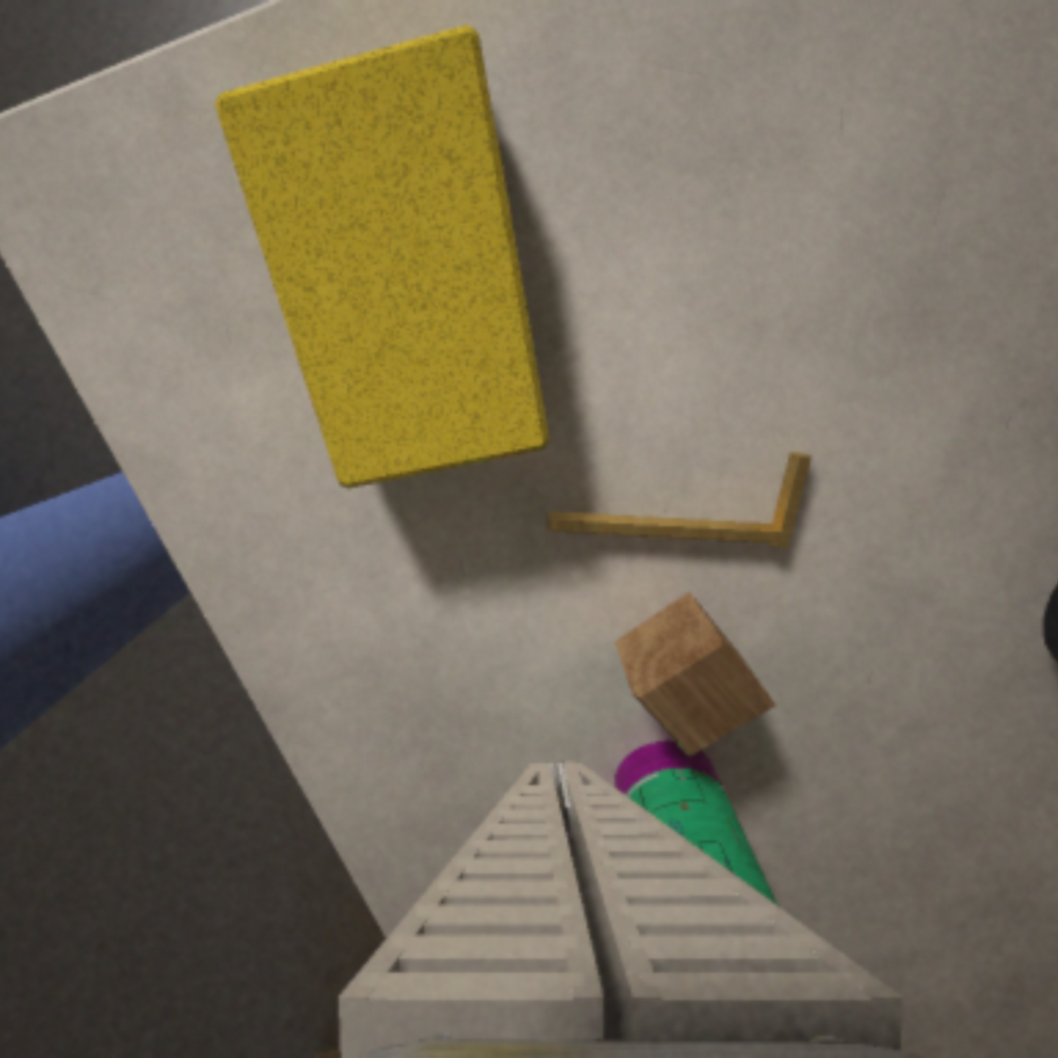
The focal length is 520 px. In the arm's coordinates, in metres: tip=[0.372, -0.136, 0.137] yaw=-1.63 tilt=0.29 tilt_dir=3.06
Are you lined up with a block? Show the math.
Block: pixel (690, 676)
Where the gripper would land: (537, 605)
Error right in the picture ≈ 0.047 m
Error up in the picture ≈ -0.006 m
Picture right, in the arm's axes = (cos(yaw), sin(yaw)) = (cos(-1.63), sin(-1.63)) = (-0.059, -0.998)
Picture up, in the arm's axes = (-sin(yaw), cos(yaw)) = (0.998, -0.059)
Move = error right × picture right + error up × picture up = 0.047 × (-0.059, -0.998) + (-0.006) × (0.998, -0.059) = (-0.009, -0.047) m
Goal = tip + move = (0.372, -0.136) + (-0.009, -0.047) = (0.363, -0.183) m
Distance to move = √((-0.009)² + (-0.047)²) = 0.048 m
Lined up (within 0.02 m)? 0.048 ≥ 0.02, so no
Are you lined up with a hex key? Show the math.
Hex key: pixel (695, 527)
Where the gripper would land: (537, 605)
Error right in the picture ≈ 0.053 m
Error up in the picture ≈ 0.034 m
Picture right, in the arm's axes = (cos(yaw), sin(yaw)) = (cos(-1.63), sin(-1.63)) = (-0.059, -0.998)
Picture up, in the arm's axes = (-sin(yaw), cos(yaw)) = (0.998, -0.059)
Move = error right × picture right + error up × picture up = 0.053 × (-0.059, -0.998) + 0.034 × (0.998, -0.059) = (0.031, -0.055) m
Goal = tip + move = (0.372, -0.136) + (0.031, -0.055) = (0.403, -0.191) m
Distance to move = √(0.031² + (-0.055)²) = 0.063 m
Lined up (within 0.02 m)? 0.063 ≥ 0.02, so no
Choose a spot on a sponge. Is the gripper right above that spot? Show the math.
Sponge: pixel (392, 254)
Where the gripper would land: (537, 605)
Error right in the picture ≈ -0.038 m
Error up in the picture ≈ 0.116 m
Picture right, in the arm's axes = (cos(yaw), sin(yaw)) = (cos(-1.63), sin(-1.63)) = (-0.059, -0.998)
Picture up, in the arm's axes = (-sin(yaw), cos(yaw)) = (0.998, -0.059)
Move = error right × picture right + error up × picture up = -0.038 × (-0.059, -0.998) + 0.116 × (0.998, -0.059) = (0.118, 0.031) m
Goal = tip + move = (0.372, -0.136) + (0.118, 0.031) = (0.490, -0.105) m
Distance to move = √(0.118² + 0.031²) = 0.122 m
Lined up (within 0.02 m)? 0.122 ≥ 0.02, so no
